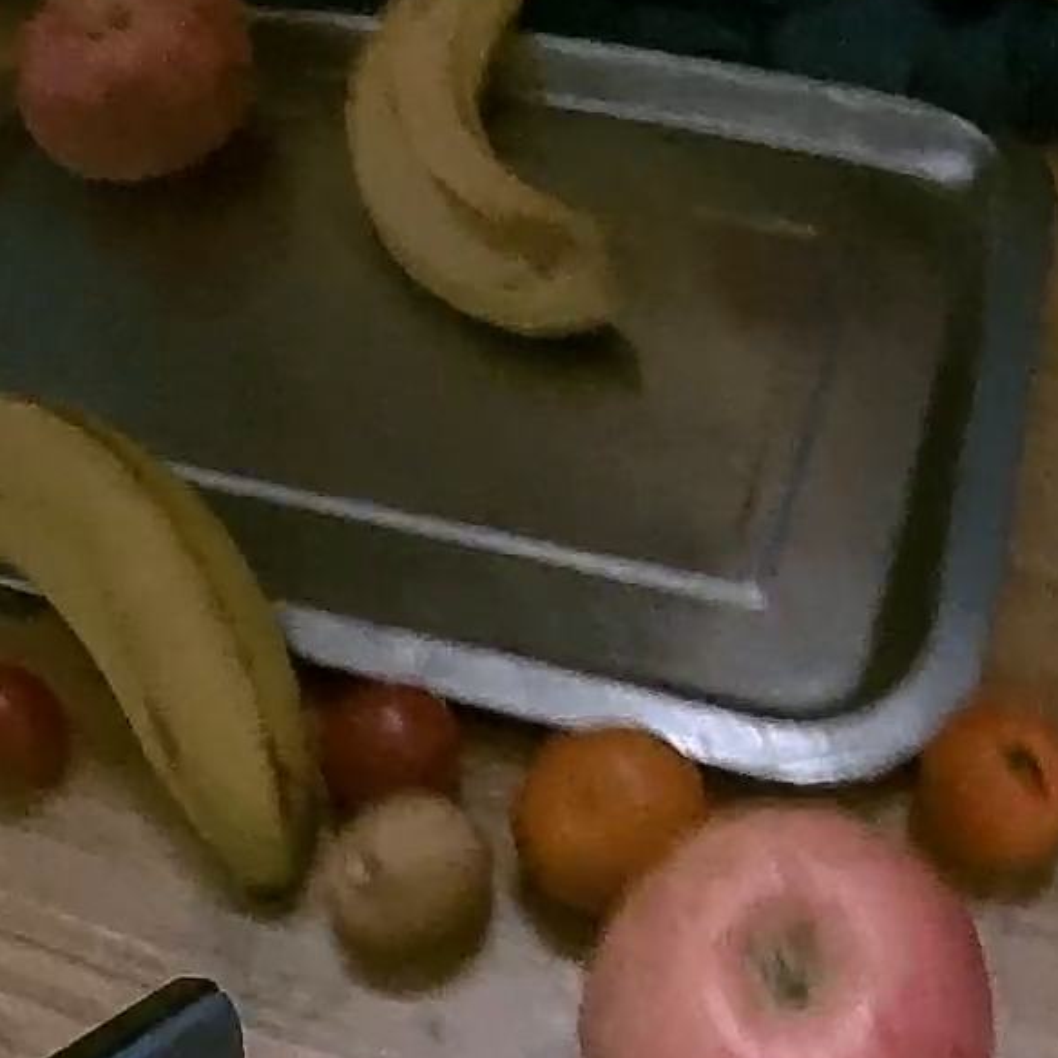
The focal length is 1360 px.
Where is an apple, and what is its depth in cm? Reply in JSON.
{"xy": [788, 997], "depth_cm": 18.1}
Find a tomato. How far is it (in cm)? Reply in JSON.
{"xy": [4, 727], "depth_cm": 24.1}
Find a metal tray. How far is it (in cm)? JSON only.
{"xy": [718, 524], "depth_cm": 28.5}
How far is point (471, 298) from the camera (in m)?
0.299
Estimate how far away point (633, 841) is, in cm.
22.1
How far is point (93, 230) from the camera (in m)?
0.336
